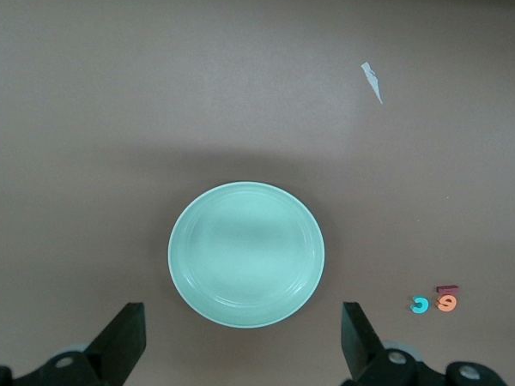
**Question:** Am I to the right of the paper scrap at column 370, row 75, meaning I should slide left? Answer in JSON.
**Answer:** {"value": false}

